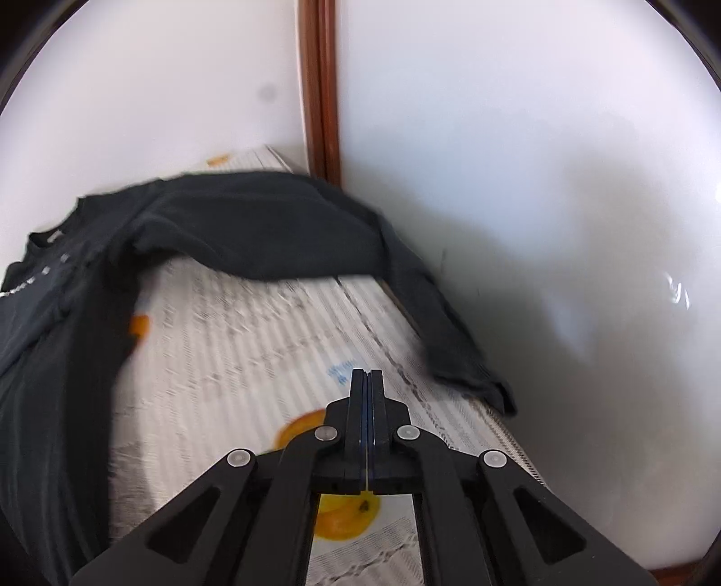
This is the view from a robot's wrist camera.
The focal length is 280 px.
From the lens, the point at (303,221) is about 20.0 centimetres away.
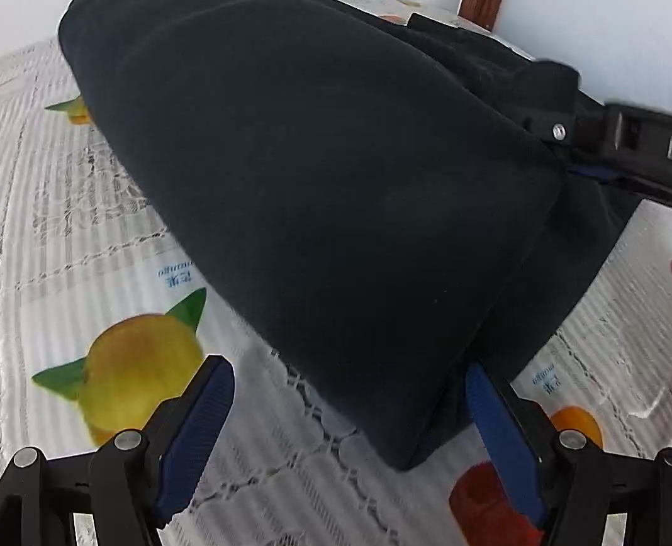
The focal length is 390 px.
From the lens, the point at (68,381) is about 11.4 centimetres away.
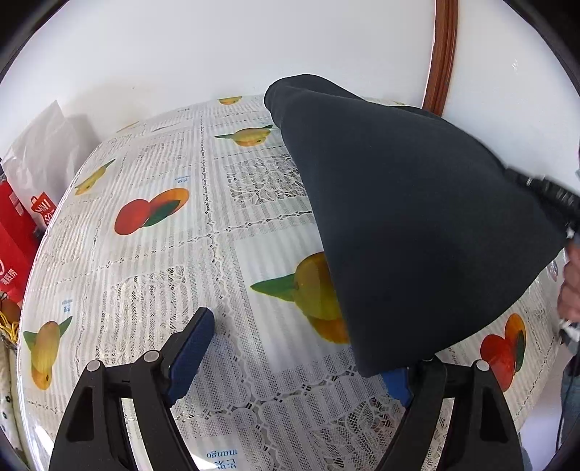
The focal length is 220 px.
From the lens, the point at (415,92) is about 50.1 centimetres away.
